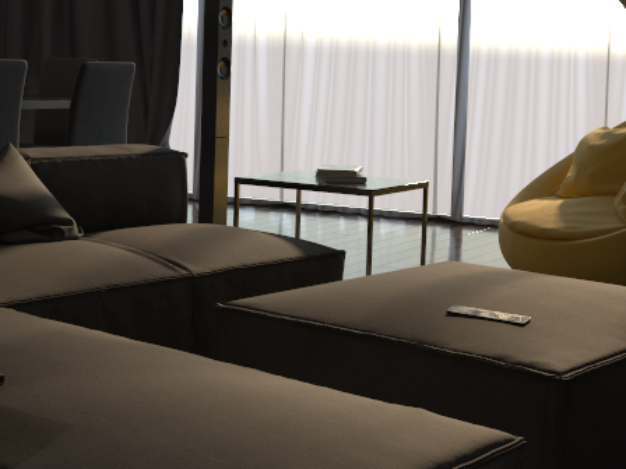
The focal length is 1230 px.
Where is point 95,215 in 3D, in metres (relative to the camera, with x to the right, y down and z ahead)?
(-0.74, -0.07, 4.35)

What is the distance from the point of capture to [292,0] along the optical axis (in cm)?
809

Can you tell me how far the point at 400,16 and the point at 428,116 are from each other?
0.67 metres

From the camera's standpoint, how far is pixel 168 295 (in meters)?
3.59

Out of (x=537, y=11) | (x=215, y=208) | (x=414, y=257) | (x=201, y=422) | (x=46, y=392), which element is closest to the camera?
(x=201, y=422)

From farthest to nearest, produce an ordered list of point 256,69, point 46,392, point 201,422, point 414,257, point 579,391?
1. point 256,69
2. point 414,257
3. point 579,391
4. point 46,392
5. point 201,422

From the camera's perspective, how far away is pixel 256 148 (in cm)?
832

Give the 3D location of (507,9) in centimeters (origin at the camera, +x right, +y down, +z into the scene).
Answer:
(120, -140, 746)

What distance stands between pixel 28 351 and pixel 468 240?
477 centimetres

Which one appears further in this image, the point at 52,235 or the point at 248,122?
the point at 248,122

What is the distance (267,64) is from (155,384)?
6121 millimetres

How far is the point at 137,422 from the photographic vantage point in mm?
2117

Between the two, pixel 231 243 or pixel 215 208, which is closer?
pixel 231 243

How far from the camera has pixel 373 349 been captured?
293 cm

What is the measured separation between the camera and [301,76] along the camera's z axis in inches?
318

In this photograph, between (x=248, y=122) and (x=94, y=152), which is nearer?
(x=94, y=152)

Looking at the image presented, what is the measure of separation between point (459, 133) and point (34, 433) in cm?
583

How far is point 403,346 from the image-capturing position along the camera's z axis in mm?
2877

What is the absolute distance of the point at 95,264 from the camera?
358 cm

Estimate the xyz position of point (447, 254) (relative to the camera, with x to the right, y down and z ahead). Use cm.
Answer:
(72, 11, 656)

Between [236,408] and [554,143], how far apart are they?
5.54 meters

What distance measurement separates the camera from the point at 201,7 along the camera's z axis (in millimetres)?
8428

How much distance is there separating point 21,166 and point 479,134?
4182 millimetres
